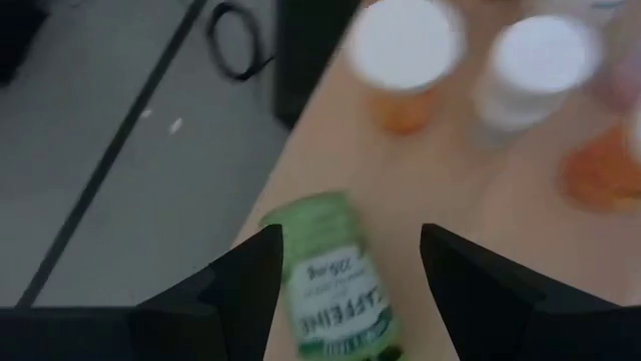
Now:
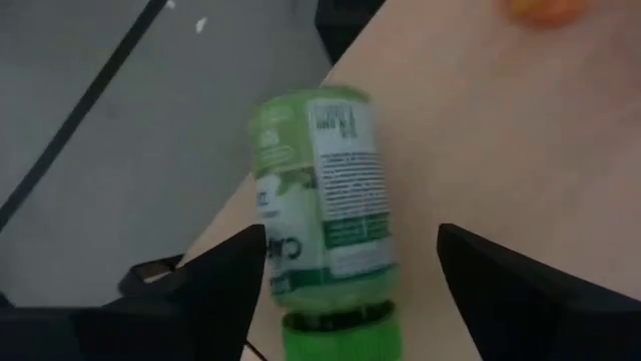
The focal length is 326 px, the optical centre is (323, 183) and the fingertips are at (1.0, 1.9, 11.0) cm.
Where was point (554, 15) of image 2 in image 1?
[407, 127]
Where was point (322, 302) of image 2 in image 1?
out of view
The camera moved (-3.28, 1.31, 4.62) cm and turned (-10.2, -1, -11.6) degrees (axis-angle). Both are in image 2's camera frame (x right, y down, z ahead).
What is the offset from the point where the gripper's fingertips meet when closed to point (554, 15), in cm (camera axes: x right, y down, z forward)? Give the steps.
Match in image 1: (407, 127)
Lens distortion: small
With the camera's turn undone = (407, 127) rotated by (10.2, 1, 11.6) degrees = (433, 85)
Shift in x = 433 − 554 = -121 px
Pixels from centre = 433 − 323 = 110 px
Depth = (focal length × move right − pixels from centre × move ahead) ÷ shift = (326 × (-3.28) − 110 × 4.62) ÷ (-121) = (-1069.28 − 508.2) ÷ (-121) = -1577.48 ÷ (-121) = 13.0 cm
Right of the camera ≈ 9.3 cm
Down from the camera ≈ -6.8 cm
From the fingertips = (right, down, depth) − fingertips = (9.3, -6.8, 13.0) − (1.0, 1.9, 11.0) = (8.3, -8.7, 2.0) cm
Would closing now pinch that exact spot? no
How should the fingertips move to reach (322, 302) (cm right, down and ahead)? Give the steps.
Match in image 1: out of view, so can't triangulate
Depth ≈ 9.9 cm
Right of the camera = (x − centre x) × depth ÷ focal length = (322 − 323) × 9.9 ÷ 326 = 0.0 cm
Down from the camera = (y − centre y) × depth ÷ focal length = (302 − 183) × 9.9 ÷ 326 = 3.6 cm
From the fingertips = (right, down, depth) − fingertips = (0.0, 3.6, 9.9) − (1.0, 1.9, 11.0) = (-1.0, 1.7, -1.1) cm
Would closing now pinch that exact spot? maybe
